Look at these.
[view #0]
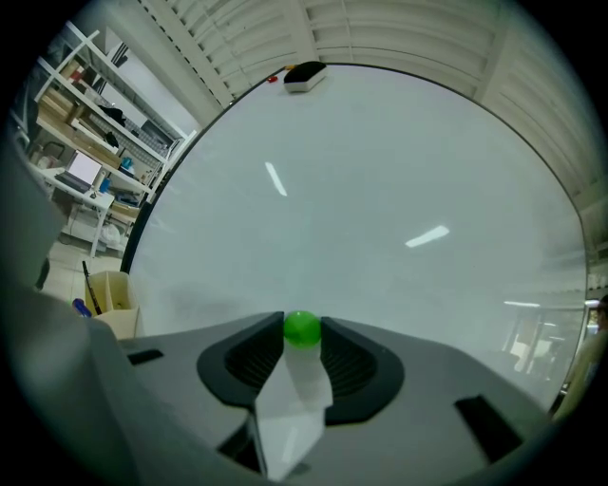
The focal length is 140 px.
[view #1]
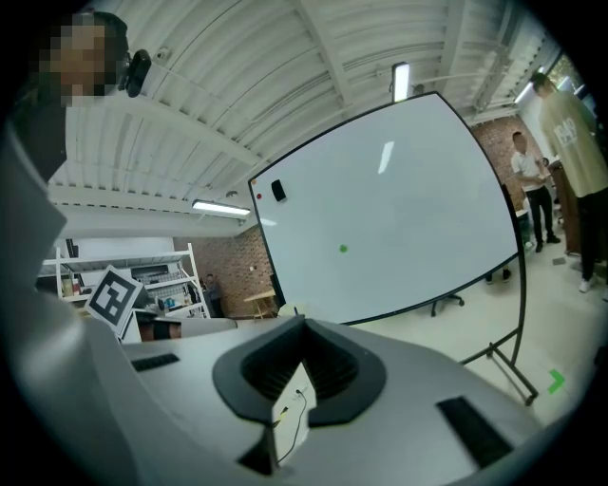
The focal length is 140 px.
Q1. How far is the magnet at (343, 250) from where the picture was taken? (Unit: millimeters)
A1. 599mm

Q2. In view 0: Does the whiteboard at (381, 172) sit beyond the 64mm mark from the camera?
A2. yes

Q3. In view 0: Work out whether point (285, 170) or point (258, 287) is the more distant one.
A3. point (285, 170)

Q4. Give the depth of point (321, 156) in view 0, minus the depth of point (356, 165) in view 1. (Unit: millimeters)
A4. -412mm

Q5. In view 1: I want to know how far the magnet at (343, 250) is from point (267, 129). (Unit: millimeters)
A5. 2094mm

